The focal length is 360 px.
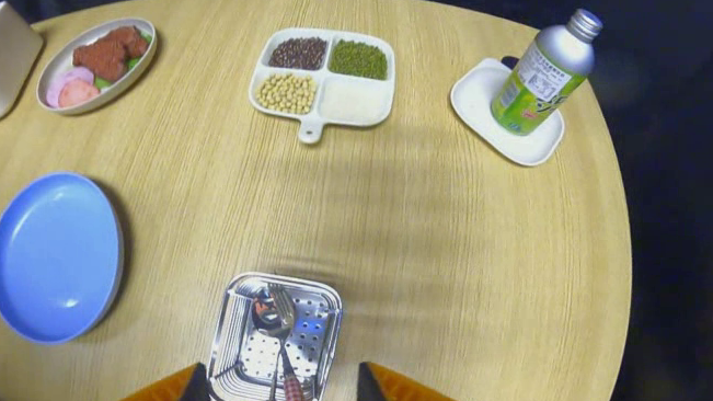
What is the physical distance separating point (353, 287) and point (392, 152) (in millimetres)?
152

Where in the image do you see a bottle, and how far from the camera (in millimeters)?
(543, 77), 266 millimeters

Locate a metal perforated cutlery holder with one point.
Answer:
(244, 358)

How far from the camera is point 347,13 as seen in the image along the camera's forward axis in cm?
42.4

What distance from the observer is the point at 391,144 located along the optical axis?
0.352 metres

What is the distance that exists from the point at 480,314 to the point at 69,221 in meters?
0.421

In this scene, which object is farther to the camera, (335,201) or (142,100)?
(142,100)

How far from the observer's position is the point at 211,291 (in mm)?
283

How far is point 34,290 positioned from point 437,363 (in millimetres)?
414

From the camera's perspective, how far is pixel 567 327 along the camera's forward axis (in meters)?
0.300

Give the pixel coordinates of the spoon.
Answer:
(267, 318)

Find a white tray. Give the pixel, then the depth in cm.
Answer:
(478, 106), 36.9 cm

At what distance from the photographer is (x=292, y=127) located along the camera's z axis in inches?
13.83

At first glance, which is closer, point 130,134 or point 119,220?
point 119,220

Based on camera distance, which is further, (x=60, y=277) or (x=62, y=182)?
(x=62, y=182)

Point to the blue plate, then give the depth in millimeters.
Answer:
[56,255], 271 millimeters

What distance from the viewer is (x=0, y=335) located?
226 millimetres

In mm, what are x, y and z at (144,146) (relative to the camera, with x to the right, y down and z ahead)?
(-222, -72, 331)

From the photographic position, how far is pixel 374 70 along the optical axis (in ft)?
1.196

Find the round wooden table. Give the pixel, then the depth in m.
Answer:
[450, 258], 0.314 m

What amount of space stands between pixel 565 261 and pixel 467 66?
277 mm

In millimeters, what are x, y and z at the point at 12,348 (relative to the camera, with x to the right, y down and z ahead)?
(-374, 187, 224)

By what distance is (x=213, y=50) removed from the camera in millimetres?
387
